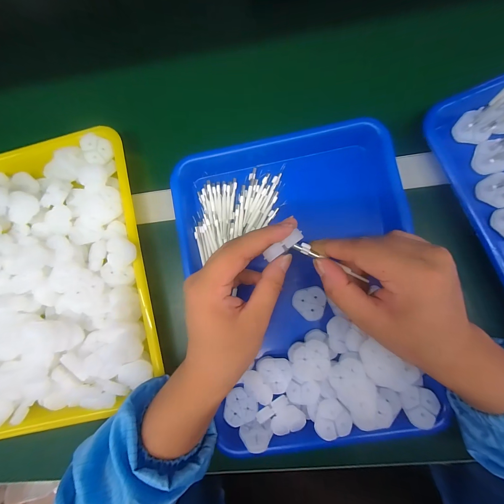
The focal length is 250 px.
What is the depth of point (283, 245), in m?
0.204
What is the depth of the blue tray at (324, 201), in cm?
28.5
